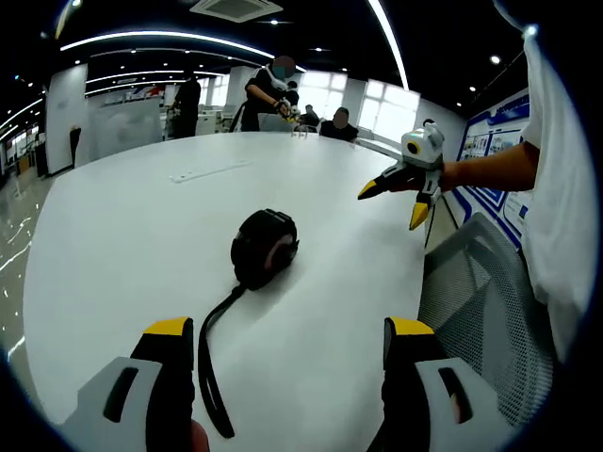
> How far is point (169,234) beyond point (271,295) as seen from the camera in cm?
4.6 cm.
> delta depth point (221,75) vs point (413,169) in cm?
440.7 cm.
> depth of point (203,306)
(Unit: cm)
19.6 cm.
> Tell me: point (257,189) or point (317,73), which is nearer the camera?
Point (257,189).
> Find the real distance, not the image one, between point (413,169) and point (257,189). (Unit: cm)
35.3 cm.
